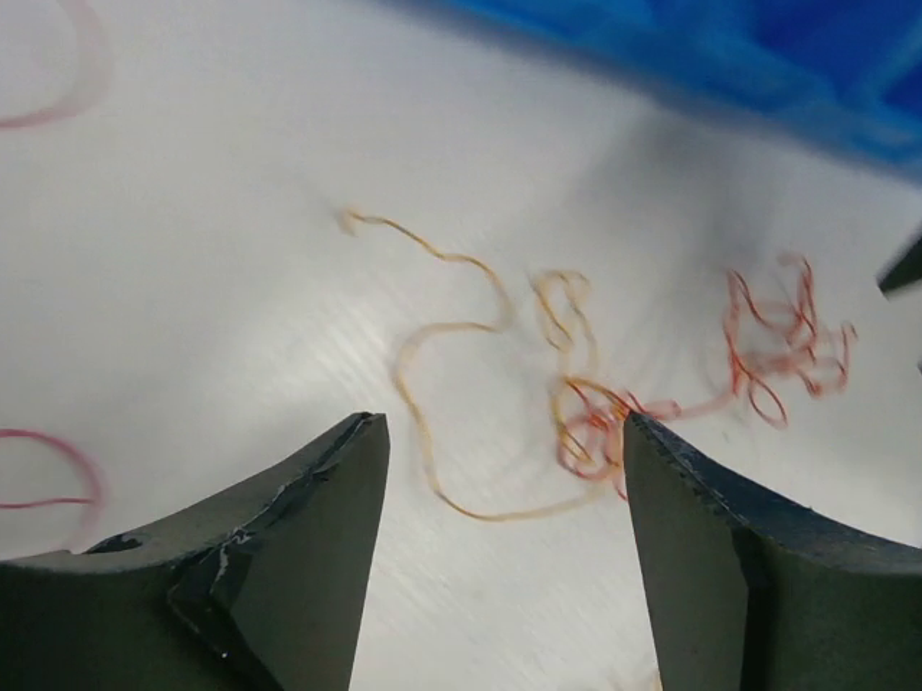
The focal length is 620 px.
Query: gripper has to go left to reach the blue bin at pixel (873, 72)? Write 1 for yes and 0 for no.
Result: 0
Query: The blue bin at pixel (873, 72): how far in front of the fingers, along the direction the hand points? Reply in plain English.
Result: Depth-wise, along the approach, the blue bin at pixel (873, 72) lies in front of the fingers by 0.289 m.
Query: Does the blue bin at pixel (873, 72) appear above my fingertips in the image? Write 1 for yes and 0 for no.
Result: 1.
